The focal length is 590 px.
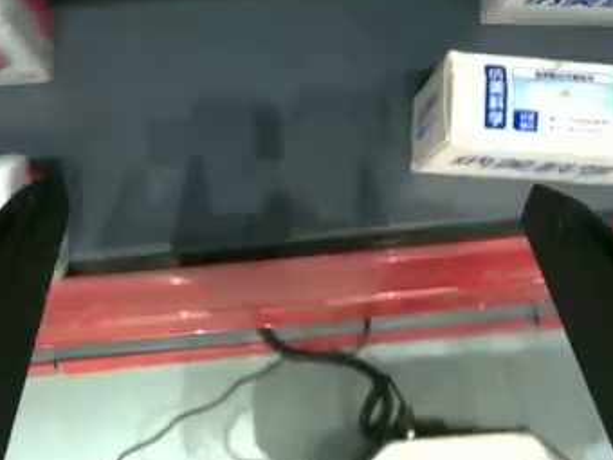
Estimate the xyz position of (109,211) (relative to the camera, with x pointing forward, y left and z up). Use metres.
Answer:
(0.278, 0.096, 0.009)

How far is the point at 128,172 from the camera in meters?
0.283

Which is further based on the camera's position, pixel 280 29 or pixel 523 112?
pixel 280 29

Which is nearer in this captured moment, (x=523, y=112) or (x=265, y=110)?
(x=523, y=112)

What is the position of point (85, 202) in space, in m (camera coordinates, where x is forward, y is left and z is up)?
(0.278, 0.107, 0.013)

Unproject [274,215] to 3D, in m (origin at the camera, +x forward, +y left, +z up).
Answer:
(0.286, 0.016, 0.007)

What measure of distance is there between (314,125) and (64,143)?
0.409 ft

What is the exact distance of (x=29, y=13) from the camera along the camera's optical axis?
0.874 ft

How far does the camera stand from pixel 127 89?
0.958ft

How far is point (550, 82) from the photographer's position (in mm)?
250

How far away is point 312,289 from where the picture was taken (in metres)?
0.291

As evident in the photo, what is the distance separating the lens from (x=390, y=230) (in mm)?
289

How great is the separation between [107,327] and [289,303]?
9.0cm

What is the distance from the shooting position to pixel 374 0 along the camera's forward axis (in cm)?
31.2

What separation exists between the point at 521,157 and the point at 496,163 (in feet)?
0.041

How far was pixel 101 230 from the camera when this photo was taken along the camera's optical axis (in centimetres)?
27.6

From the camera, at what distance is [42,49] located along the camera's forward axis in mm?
277

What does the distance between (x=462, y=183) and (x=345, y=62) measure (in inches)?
3.32
